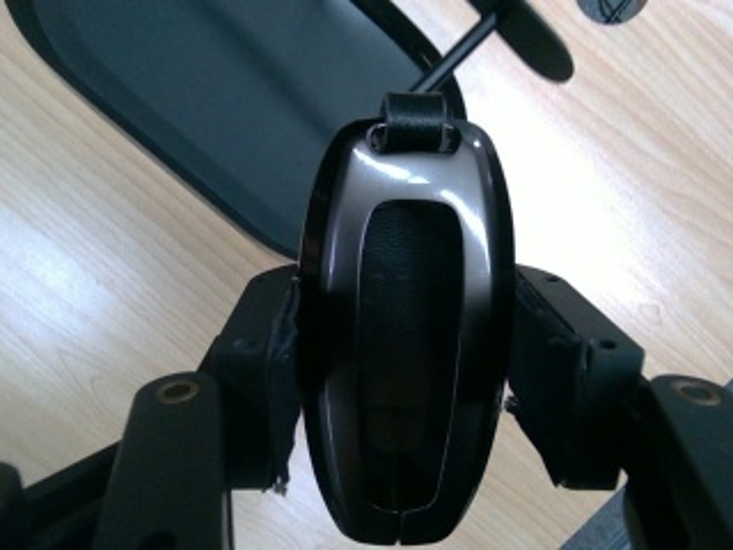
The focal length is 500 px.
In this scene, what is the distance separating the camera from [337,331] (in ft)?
0.30

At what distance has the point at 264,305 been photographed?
84 millimetres

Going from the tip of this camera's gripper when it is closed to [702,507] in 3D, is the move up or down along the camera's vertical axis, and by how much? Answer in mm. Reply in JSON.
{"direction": "down", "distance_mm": 17}

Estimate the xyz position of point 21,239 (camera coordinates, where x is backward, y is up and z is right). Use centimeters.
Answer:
(-31.9, 2.3, -22.5)

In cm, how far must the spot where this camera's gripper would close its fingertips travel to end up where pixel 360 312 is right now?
2.4

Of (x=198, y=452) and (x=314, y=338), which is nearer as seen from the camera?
(x=198, y=452)

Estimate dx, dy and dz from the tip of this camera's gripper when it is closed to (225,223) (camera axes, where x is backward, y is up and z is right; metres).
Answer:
(-0.209, 0.040, -0.098)

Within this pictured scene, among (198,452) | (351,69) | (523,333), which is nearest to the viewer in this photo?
(198,452)

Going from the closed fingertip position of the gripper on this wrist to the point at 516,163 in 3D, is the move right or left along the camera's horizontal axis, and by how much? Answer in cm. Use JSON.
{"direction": "right", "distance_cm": 8.9}

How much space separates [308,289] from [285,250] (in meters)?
0.23

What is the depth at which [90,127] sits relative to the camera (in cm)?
31.0

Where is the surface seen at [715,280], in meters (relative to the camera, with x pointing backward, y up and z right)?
(-0.337, -0.004, 0.236)

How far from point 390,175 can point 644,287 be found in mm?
312

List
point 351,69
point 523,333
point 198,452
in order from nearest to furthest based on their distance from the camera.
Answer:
1. point 198,452
2. point 523,333
3. point 351,69

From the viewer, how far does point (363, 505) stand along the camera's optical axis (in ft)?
0.32

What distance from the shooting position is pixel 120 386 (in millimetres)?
336

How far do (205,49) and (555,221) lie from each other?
0.25 m

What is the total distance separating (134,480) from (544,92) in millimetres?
327

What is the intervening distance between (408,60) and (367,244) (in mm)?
256

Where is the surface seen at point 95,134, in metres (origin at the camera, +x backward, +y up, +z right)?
(-0.311, 0.089, -0.172)

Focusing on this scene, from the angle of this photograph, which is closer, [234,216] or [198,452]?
[198,452]

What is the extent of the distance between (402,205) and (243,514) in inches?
13.25

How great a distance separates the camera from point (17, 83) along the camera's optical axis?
1.001ft

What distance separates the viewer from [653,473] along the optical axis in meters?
0.06

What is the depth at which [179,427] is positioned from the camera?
61 mm

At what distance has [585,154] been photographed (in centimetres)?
32.2
